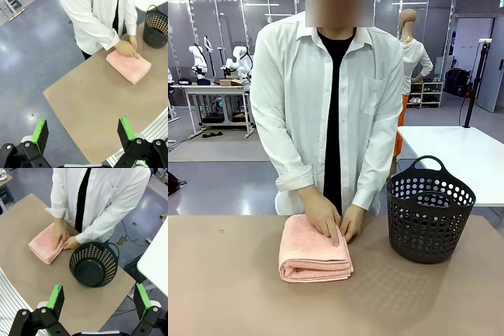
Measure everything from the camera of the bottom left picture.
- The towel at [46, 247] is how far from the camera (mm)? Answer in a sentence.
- Measured from the camera, the towel at [46, 247] is 784mm away.
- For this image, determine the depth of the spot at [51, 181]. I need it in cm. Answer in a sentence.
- Measured from the camera, the spot at [51, 181] is 243.5cm away.
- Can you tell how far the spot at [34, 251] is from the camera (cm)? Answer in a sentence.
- Seen from the camera, the spot at [34, 251] lies at a depth of 77.9cm.
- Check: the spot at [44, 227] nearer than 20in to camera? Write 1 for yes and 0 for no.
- 0
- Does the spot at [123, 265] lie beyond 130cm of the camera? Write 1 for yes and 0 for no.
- 1
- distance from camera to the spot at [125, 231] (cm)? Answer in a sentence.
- From where the picture was taken, the spot at [125, 231] is about 204.6cm away.
